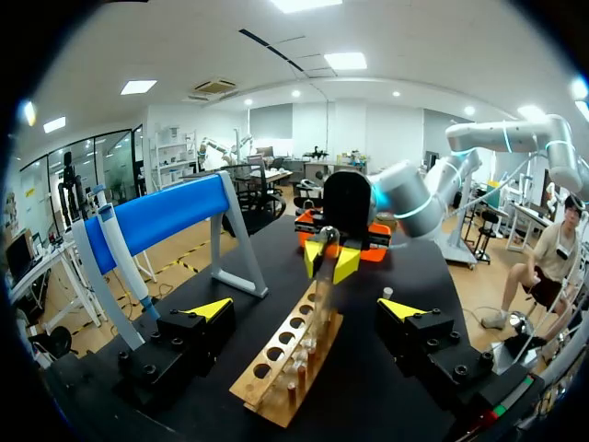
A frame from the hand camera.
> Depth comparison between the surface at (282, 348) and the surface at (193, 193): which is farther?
the surface at (193, 193)
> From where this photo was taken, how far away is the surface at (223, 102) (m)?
4.05 m
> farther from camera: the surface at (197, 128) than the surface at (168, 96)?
yes
